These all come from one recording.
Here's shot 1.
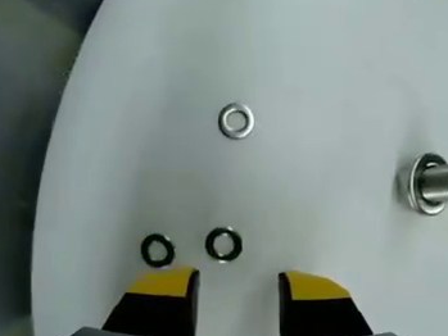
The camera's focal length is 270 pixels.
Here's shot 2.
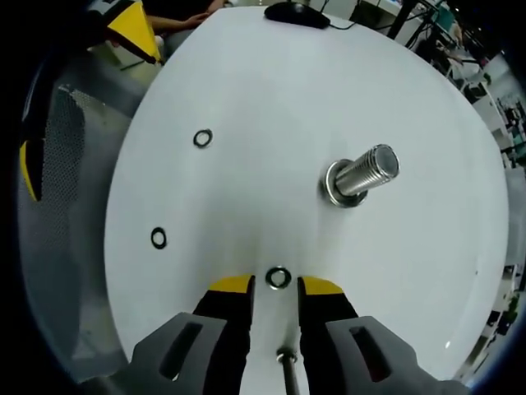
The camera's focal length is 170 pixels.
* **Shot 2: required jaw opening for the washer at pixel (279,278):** 0.020 meters
